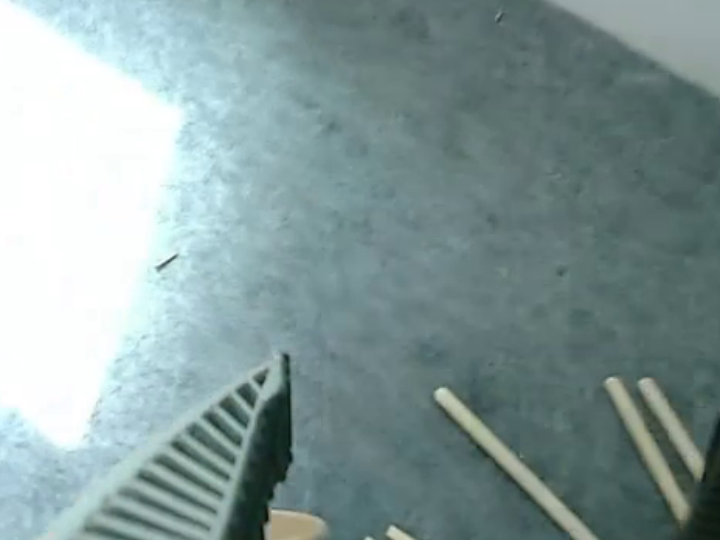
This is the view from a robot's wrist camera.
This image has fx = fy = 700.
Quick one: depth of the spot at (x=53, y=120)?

about 27.7 cm

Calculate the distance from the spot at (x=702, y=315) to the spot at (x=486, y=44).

about 14.2 cm

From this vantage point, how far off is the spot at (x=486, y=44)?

about 30.1 cm

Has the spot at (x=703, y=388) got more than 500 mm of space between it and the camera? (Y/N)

N

